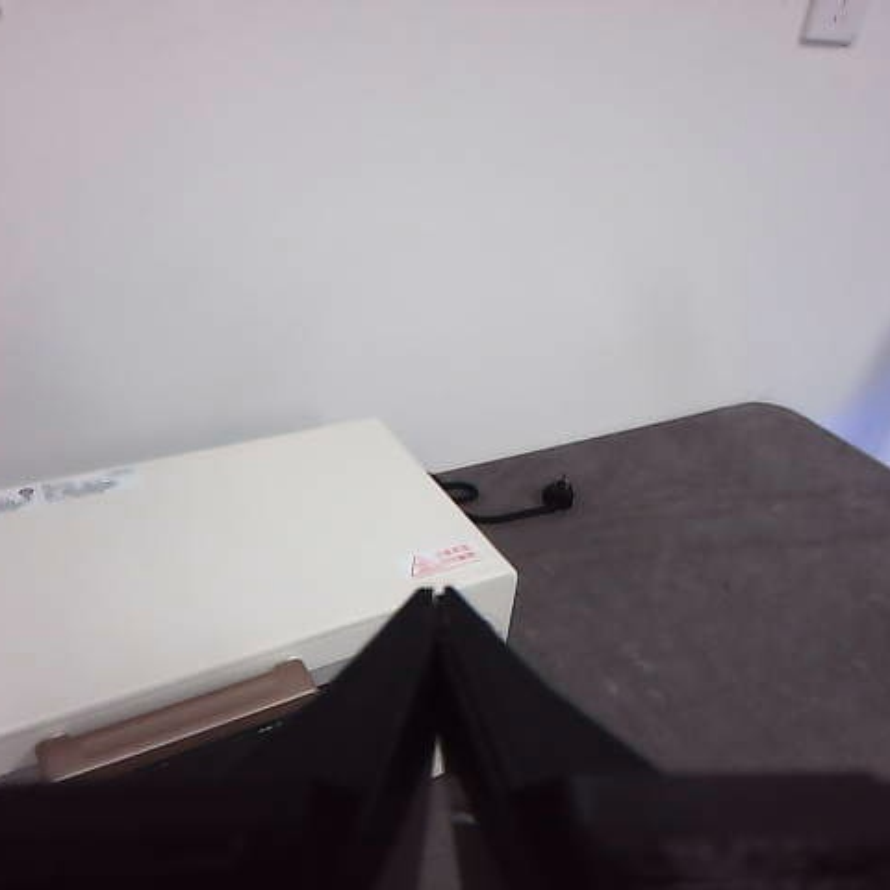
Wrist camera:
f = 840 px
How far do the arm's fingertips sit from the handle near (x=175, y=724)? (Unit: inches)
13.5 inches
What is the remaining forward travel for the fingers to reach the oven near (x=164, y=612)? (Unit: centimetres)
30.0 centimetres
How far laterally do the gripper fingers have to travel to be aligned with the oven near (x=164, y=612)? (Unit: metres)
0.152 metres to the left
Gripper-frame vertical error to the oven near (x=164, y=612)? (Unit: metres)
0.179 metres down
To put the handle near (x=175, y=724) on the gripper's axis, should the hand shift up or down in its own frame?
down
